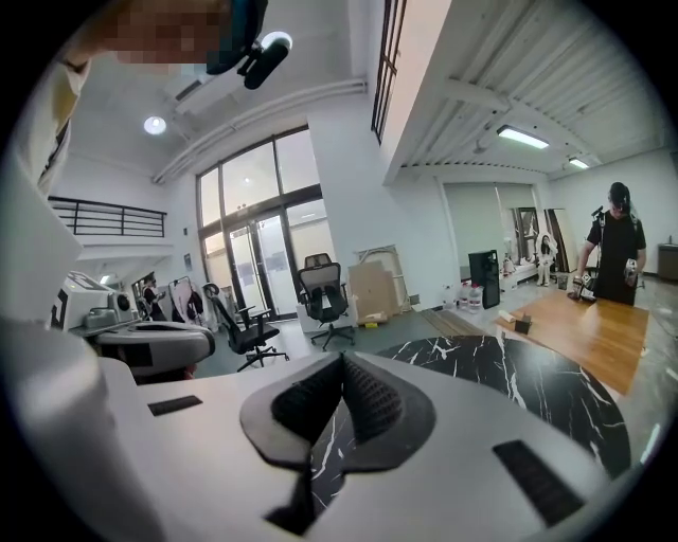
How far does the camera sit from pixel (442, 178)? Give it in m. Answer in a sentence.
Pixel (442, 178) has a depth from the camera of 2.95 m.
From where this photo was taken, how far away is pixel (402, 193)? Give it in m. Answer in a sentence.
The distance from the camera to pixel (402, 193) is 3.01 m.
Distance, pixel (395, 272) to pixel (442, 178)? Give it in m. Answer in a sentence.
Measured point to point, pixel (395, 272) and pixel (442, 178) are 2.43 m apart.
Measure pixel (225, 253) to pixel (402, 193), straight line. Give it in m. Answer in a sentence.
A string stretched from pixel (225, 253) to pixel (402, 193) would measure 4.44 m.
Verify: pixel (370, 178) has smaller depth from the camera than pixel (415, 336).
No
